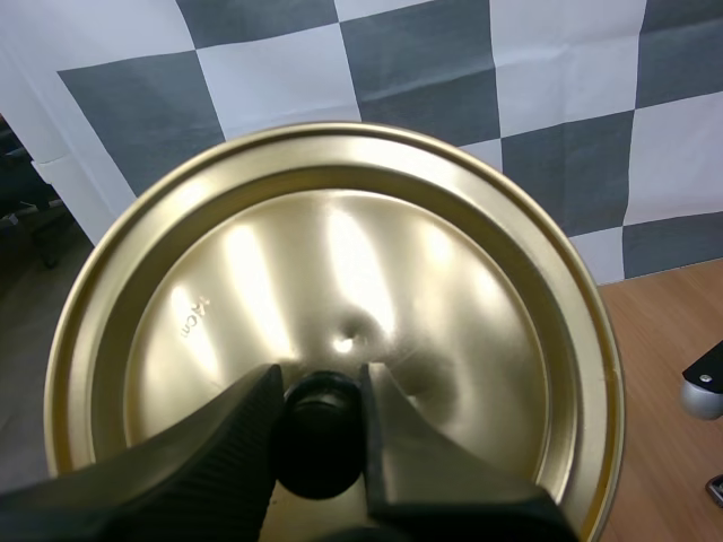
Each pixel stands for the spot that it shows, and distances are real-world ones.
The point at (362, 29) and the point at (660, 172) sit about 40.0 centimetres from each other.
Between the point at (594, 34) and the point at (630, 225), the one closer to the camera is the point at (594, 34).
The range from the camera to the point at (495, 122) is 50.9 centimetres.
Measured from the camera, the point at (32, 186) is 226.9 centimetres away.
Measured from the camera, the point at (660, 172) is 54.0 centimetres away.
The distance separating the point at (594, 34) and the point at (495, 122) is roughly 13.1 centimetres.
